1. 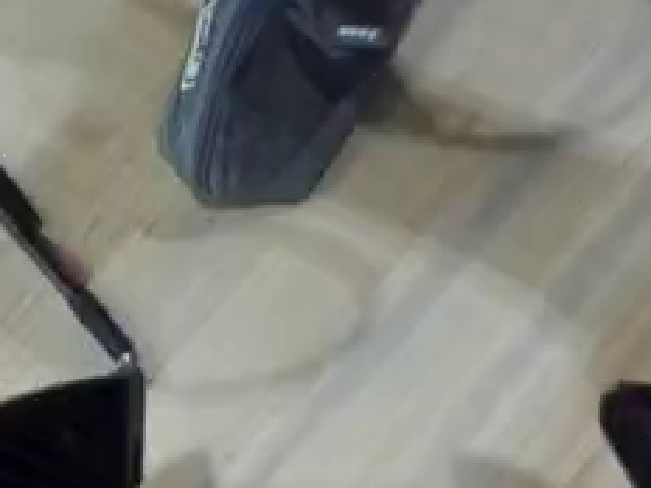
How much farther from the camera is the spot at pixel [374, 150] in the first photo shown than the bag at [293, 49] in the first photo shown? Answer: Approx. 6.4 cm.
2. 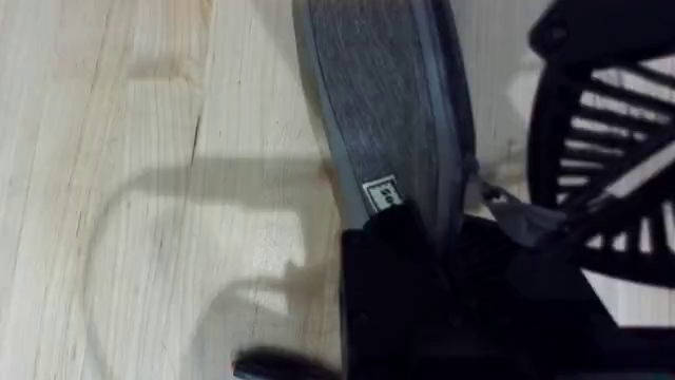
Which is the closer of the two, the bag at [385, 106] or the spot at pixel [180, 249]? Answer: The bag at [385, 106].
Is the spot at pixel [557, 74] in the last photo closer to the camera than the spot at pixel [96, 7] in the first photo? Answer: Yes.
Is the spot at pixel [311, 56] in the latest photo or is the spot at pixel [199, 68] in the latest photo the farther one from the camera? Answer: The spot at pixel [199, 68] in the latest photo.
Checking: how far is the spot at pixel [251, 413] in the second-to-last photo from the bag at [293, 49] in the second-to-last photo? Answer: Approx. 15.1 cm.
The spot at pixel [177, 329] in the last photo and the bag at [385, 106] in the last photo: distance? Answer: Approx. 18.0 cm.
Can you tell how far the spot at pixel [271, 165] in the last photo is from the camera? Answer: Approx. 25.1 cm.
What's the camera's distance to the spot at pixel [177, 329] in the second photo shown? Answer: Approx. 23.5 cm.
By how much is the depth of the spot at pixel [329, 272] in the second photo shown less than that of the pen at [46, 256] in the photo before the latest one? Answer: 19.1 cm.
